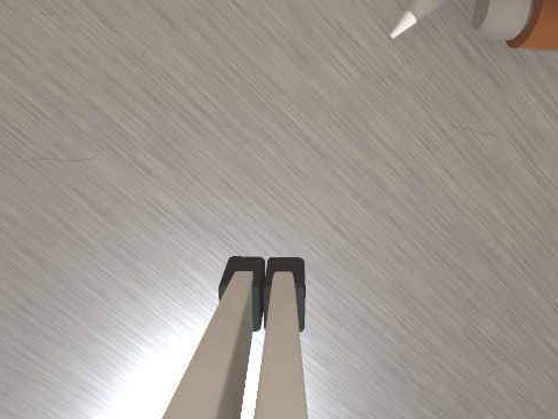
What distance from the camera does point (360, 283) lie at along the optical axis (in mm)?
167

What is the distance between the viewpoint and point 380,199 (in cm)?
15.5

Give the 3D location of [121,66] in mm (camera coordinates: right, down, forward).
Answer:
(-56, -51, 142)

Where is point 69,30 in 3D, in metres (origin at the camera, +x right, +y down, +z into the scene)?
(-0.072, -0.062, 0.139)

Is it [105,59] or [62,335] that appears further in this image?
[62,335]

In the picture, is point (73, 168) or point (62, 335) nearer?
point (73, 168)

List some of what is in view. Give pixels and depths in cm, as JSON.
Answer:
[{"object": "plug", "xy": [536, 22], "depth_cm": 11.7}]

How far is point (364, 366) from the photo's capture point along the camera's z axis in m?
0.18

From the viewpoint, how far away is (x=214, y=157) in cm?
15.2

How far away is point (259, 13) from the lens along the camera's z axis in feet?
0.45

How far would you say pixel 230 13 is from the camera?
5.35 inches

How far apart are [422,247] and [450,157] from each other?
0.04 metres

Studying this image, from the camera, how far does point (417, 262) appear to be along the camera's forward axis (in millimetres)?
164

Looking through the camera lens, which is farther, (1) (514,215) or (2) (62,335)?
(2) (62,335)

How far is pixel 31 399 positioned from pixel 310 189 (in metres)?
0.17

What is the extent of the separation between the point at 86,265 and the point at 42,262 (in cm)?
1.8

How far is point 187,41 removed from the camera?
5.47 inches
